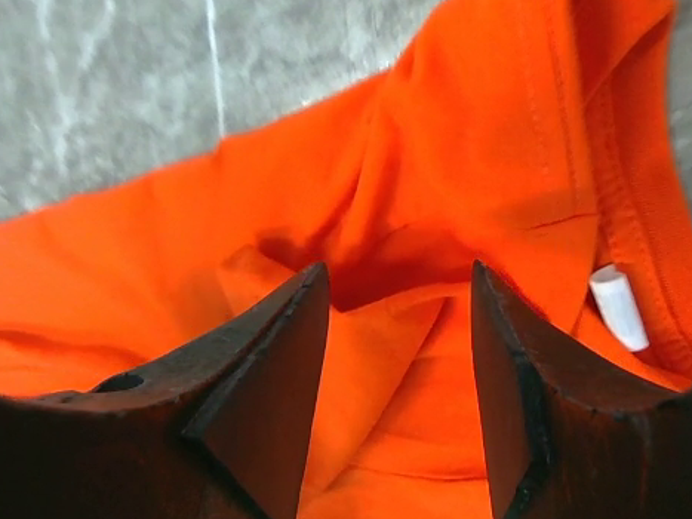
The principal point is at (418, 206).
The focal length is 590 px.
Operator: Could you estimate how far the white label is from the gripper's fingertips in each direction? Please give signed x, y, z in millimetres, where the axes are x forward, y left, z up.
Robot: (32, -67, -13)
